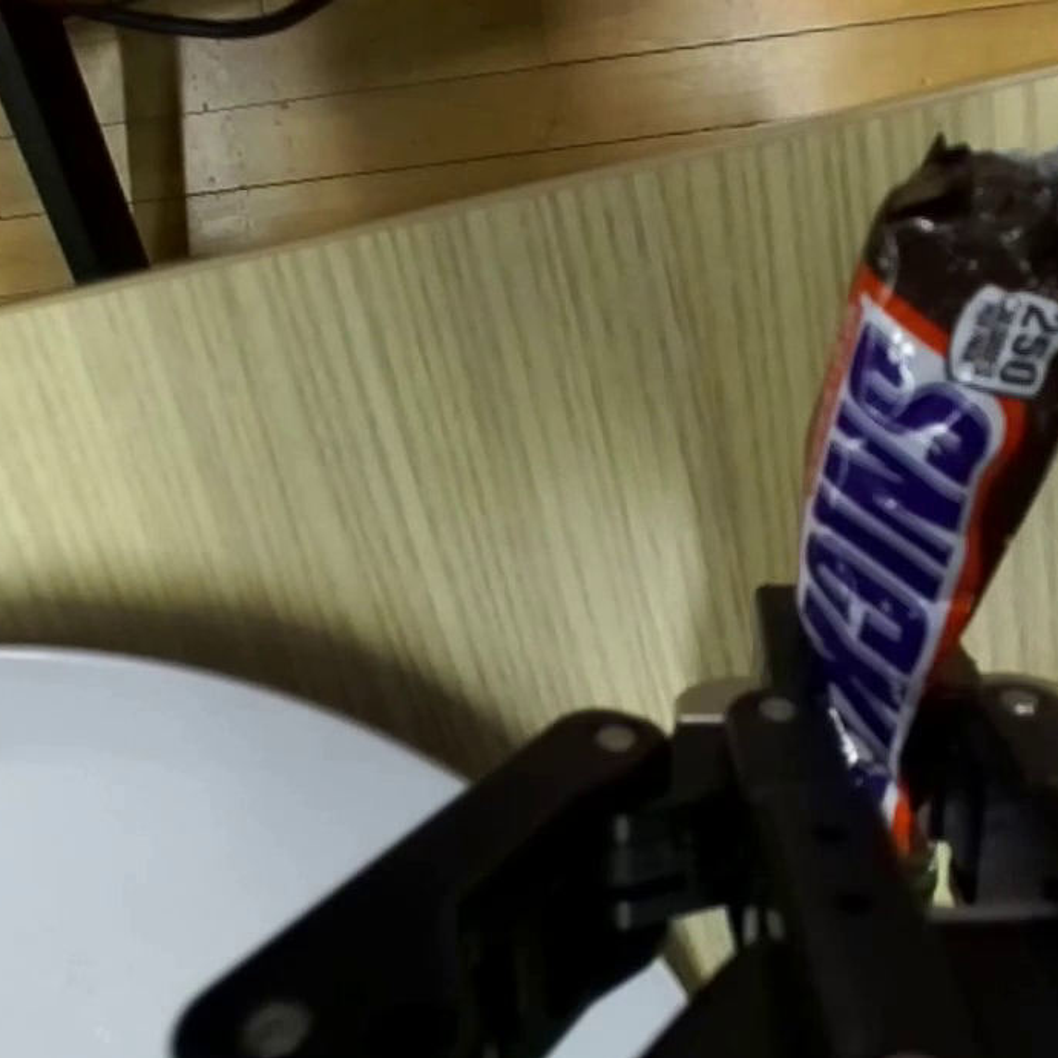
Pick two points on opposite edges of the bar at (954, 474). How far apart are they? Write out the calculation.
Actual size ≈ 2.4 cm
Opposite edges: (820, 429), (1032, 500)
Apparent size = sqrt((1032 - 820)^2 + (500 - 429)^2) = 224 px
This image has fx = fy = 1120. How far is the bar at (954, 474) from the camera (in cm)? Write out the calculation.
Distance from the camera = focal length * actual size / apparent size = 1120 * 2.4 / 224 = 12.0 cm
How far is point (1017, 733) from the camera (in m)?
0.120
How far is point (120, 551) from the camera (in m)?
0.202
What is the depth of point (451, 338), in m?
0.187
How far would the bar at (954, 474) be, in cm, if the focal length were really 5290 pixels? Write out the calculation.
Distance from the camera = focal length * actual size / apparent size = 5290 * 2.4 / 224 = 56.7 cm
